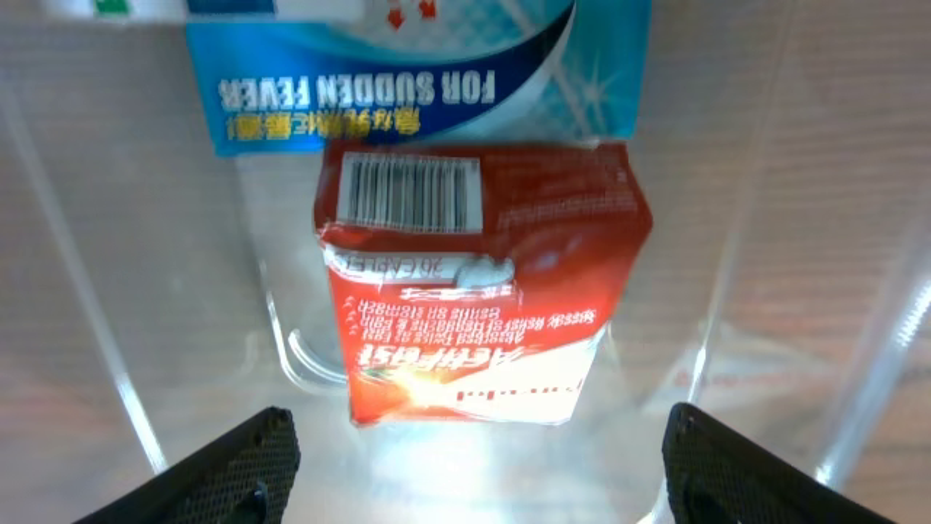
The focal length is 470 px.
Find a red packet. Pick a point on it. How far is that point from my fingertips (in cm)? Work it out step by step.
Where the fingertips would meet: pixel (464, 430), depth ≈ 9.5 cm
Red packet: pixel (483, 237), depth ≈ 10.6 cm
Forward = object depth - fingertip depth = 10.6 - 9.5 = 1.1 cm
Right of the fingertips ≈ 0.4 cm
Down from the fingertips ≈ -3.9 cm
Straight-line distance = √(forward² + right² + down²) = √(1.1² + 0.4² + (-3.9)²) = 4.1 cm
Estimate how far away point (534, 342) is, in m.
0.123
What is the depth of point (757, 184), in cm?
15.6
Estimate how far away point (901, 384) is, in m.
0.202
